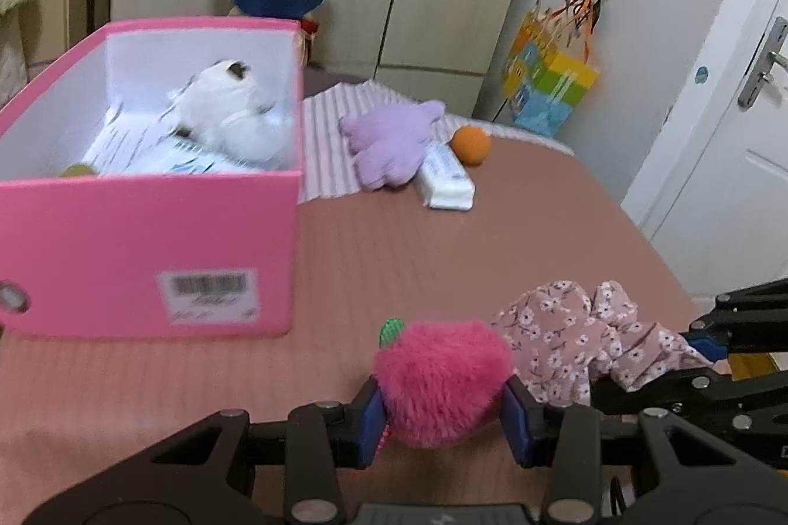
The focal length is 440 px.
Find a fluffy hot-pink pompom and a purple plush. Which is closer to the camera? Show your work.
Fluffy hot-pink pompom: at (442, 374), depth ≈ 13.3 cm
Purple plush: at (387, 139), depth ≈ 36.1 cm
Depths: 13.3 < 36.1
Answer: fluffy hot-pink pompom
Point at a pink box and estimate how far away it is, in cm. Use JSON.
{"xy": [153, 255], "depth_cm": 16.5}
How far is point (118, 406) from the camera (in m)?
0.170
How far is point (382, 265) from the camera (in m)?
0.300
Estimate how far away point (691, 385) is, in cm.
14.2
